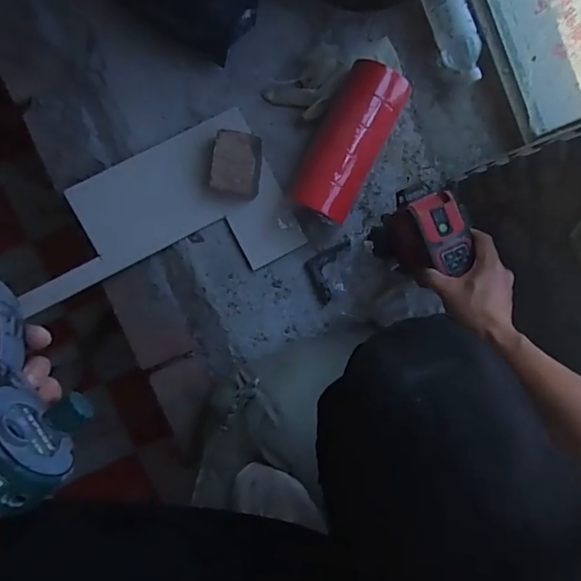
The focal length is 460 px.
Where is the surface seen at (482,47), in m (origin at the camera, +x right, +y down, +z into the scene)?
(0.309, -0.392, 0.710)

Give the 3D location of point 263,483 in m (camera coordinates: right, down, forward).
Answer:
(-0.037, 0.271, 0.671)

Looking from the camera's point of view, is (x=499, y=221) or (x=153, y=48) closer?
(x=499, y=221)

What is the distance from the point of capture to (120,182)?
0.75 m

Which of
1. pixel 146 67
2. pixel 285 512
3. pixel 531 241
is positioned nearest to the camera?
pixel 531 241

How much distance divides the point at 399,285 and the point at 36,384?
22.19 inches

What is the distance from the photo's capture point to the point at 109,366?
122.4 centimetres

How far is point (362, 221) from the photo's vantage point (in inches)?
30.41

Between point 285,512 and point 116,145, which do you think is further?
point 116,145

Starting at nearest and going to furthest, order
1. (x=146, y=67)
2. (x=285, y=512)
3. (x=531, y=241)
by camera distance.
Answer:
1. (x=531, y=241)
2. (x=285, y=512)
3. (x=146, y=67)

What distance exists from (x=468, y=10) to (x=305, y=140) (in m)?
0.33

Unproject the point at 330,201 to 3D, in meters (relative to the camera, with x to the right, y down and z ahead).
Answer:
(0.061, -0.134, 0.690)

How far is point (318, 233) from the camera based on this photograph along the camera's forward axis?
0.77m

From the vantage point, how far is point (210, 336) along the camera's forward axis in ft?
2.60

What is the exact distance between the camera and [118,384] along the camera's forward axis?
124.1 centimetres

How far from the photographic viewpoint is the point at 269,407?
68.7cm

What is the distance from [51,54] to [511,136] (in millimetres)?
757

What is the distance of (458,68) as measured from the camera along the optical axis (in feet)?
2.37

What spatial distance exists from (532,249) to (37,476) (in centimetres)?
58.3

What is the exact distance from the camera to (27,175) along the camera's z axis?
123.9cm

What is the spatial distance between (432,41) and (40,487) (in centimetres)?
78.5

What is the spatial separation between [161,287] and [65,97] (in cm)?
34.0

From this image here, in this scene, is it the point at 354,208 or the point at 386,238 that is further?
the point at 354,208
